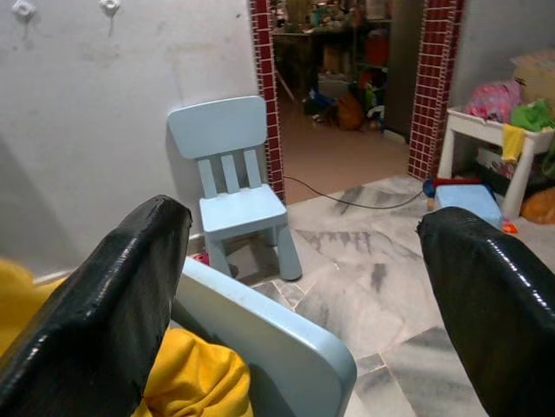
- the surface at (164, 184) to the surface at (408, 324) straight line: 92.6 cm.
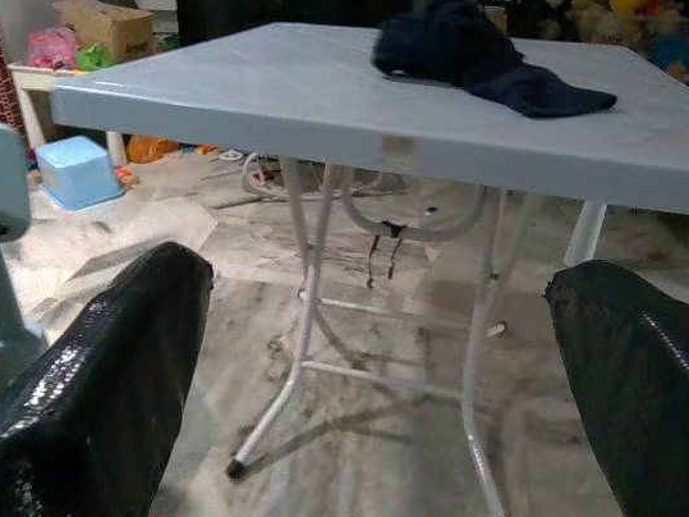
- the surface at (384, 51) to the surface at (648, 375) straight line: 62.4 cm.
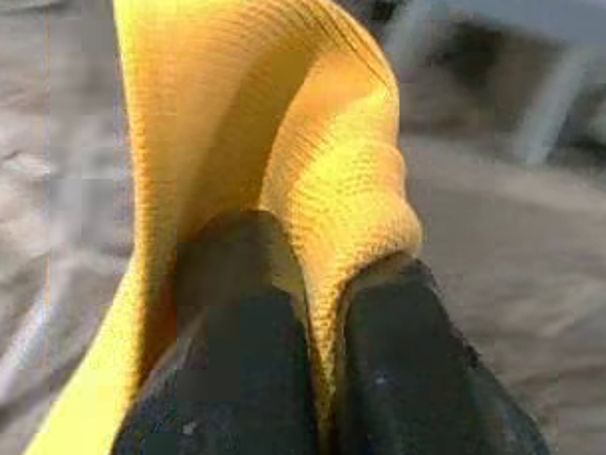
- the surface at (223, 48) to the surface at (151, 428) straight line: 5.1 cm.
